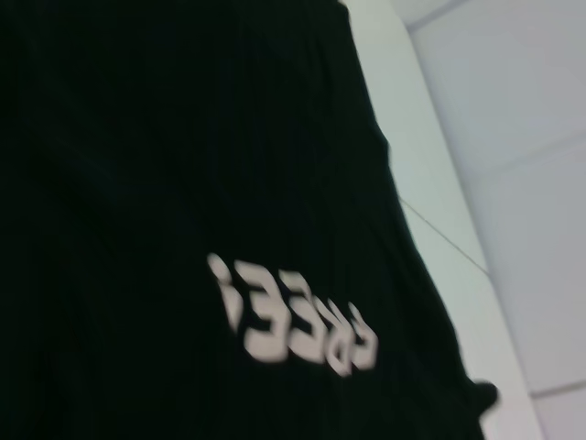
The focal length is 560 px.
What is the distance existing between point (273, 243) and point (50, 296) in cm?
16.9

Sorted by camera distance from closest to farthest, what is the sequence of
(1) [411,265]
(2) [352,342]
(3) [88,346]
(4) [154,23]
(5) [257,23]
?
(3) [88,346], (4) [154,23], (2) [352,342], (5) [257,23], (1) [411,265]

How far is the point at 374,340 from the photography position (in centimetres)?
39.5

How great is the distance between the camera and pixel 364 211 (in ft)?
1.595

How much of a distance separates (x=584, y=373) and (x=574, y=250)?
0.590ft

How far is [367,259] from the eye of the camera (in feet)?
1.464

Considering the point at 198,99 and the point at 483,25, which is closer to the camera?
the point at 198,99

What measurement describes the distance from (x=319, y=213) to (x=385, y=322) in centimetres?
10.3

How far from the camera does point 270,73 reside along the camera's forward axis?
0.418 metres

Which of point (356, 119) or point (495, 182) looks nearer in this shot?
point (356, 119)

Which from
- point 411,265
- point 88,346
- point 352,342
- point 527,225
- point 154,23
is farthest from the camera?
point 527,225

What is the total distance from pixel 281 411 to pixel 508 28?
37.50 inches

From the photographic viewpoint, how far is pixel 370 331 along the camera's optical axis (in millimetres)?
396

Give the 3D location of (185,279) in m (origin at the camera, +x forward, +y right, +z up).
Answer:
(0.223, -0.041, -0.022)

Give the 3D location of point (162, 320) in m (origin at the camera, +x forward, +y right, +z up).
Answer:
(0.202, -0.045, -0.035)

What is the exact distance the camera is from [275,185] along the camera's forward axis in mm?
355

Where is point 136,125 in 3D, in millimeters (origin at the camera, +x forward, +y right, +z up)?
(251, -67, 44)

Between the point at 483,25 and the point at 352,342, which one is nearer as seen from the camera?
the point at 352,342

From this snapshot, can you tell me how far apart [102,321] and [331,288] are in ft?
0.684

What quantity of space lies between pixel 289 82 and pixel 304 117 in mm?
31

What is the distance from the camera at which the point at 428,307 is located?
20.27 inches

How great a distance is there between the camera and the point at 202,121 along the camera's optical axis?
306mm

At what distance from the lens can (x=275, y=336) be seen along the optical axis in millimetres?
283
